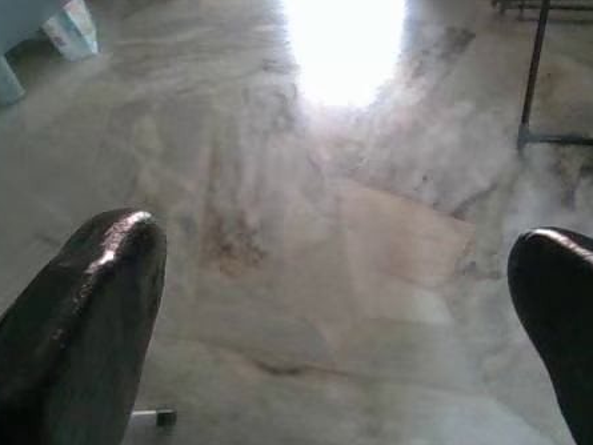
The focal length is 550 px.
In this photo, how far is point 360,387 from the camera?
873 millimetres

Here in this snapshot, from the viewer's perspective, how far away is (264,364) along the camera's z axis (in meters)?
0.914

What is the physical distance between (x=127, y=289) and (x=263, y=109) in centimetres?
141.3

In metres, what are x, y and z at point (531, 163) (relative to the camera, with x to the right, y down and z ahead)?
(0.542, -0.138, 1.239)

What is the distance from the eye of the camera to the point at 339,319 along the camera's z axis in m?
0.960

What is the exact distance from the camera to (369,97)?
1475 millimetres

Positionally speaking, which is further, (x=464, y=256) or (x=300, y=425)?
(x=464, y=256)

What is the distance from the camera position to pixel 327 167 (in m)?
1.266

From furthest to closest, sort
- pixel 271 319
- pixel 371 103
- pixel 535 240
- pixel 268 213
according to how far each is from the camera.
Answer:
1. pixel 371 103
2. pixel 268 213
3. pixel 271 319
4. pixel 535 240

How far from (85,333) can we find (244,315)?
931mm

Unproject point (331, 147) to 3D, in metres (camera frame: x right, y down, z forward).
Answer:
(0.085, -0.184, 1.321)

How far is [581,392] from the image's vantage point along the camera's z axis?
80mm

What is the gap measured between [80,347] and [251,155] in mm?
1266

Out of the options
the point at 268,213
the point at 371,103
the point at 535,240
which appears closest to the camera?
the point at 535,240

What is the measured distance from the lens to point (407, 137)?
52.52 inches

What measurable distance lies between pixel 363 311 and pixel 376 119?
0.611 meters

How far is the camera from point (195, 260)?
1.084 metres

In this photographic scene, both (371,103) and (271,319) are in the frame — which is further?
(371,103)

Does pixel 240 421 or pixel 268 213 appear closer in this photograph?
pixel 240 421

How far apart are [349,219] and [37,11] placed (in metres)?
0.827

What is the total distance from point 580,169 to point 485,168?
0.212 metres

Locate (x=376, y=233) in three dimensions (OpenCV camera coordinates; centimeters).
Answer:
(16.3, 2.2, 110.2)

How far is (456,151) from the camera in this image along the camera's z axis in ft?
4.226
